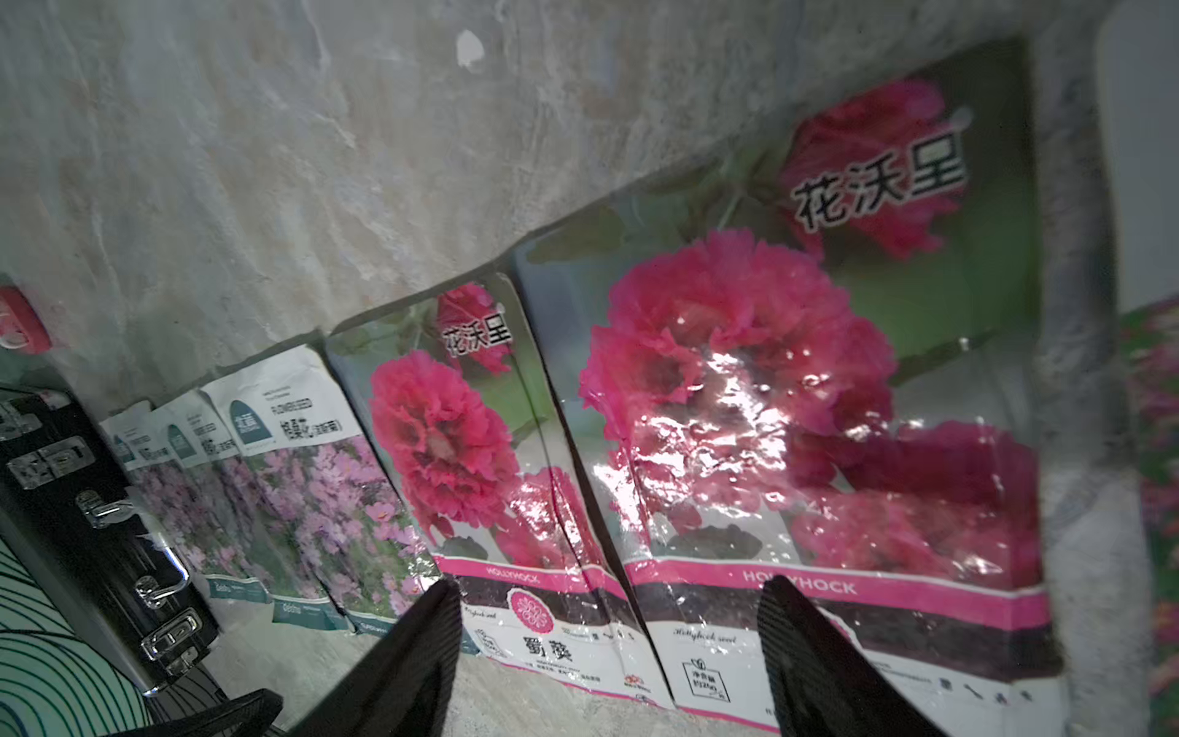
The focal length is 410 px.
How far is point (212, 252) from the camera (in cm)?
18.9
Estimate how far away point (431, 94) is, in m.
0.114
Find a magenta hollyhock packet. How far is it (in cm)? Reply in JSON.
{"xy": [439, 372], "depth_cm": 15.1}
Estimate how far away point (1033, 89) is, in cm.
6.8
